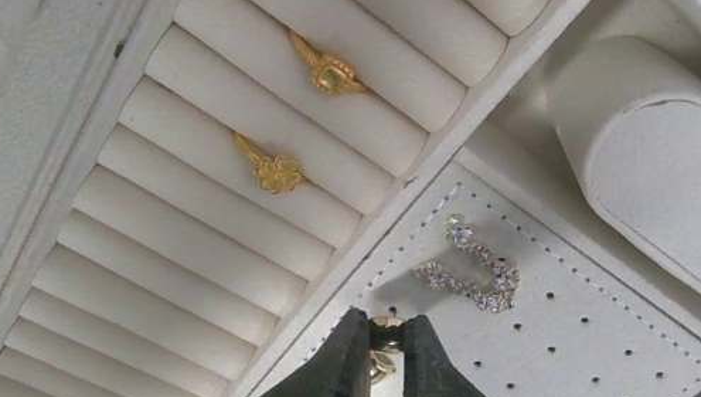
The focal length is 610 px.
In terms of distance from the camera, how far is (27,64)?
12.6cm

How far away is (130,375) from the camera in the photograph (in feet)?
0.598

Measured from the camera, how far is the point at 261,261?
0.525ft

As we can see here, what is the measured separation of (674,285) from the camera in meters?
0.145

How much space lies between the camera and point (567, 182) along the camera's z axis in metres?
0.153

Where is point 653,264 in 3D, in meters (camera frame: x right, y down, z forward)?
(0.076, 0.016, 0.144)

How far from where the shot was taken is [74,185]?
0.495 ft

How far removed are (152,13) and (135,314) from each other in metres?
0.083

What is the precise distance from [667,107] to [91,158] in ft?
0.410

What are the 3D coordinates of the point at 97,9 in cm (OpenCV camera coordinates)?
(-4.6, -3.4, 12.1)

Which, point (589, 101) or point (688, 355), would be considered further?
point (688, 355)

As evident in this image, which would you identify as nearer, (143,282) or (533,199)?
(533,199)

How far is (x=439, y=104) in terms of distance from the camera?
136mm

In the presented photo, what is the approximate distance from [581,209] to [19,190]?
12.8 centimetres

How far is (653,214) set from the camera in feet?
0.408

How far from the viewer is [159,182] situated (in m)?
0.152

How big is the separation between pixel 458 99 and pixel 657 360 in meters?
0.087

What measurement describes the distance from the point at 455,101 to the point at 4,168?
9.7 centimetres

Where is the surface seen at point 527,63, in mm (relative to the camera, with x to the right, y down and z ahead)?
(35, -27, 121)

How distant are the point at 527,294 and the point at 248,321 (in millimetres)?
76

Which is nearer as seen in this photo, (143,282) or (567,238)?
(567,238)
